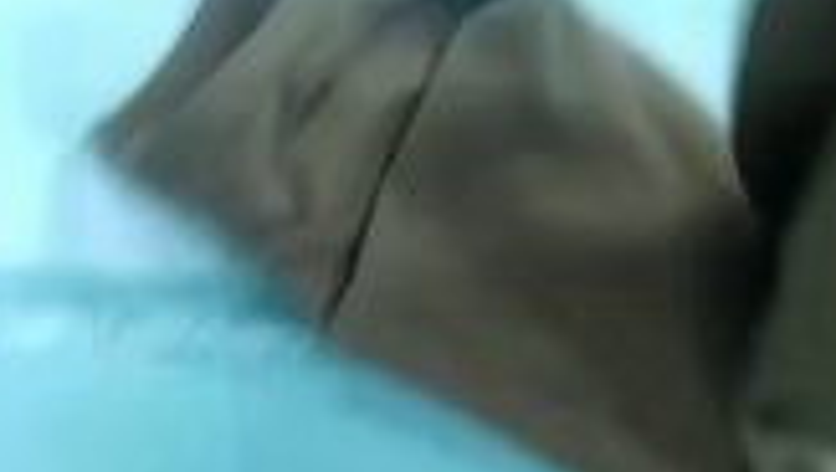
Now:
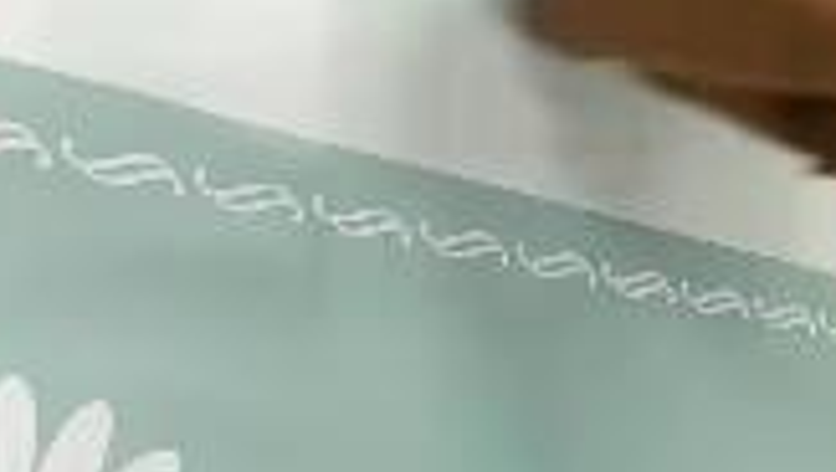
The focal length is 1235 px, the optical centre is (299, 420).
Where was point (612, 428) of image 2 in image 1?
[517, 471]
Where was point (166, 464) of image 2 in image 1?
out of view
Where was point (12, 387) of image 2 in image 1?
out of view
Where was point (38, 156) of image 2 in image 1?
out of view
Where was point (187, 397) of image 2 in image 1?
out of view
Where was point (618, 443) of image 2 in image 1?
out of view
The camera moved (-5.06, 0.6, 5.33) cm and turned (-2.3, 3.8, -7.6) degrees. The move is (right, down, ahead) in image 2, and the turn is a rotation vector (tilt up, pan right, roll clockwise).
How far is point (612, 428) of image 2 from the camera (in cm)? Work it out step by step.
Same point in image 1: (517, 471)
Lens distortion: small
Corrected for the turn = (517, 471) rotated by (2.3, -3.8, 7.6) degrees = (428, 444)
Disparity in x = 428 - 612 = -184 px
Pixels from centre = 428 - 299 = 129 px
Depth = (focal length * move right - pixels from centre * move ahead) / disparity = (1235 * (-5.06) - 129 * 5.33) / (-184) = (-6249.1 - 687.57) / (-184) = -6936.67 / (-184) = 37.7 cm
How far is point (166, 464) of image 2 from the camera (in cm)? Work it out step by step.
Same point in image 1: out of view, so can't triangulate
Depth by eye ≈ 30.1 cm
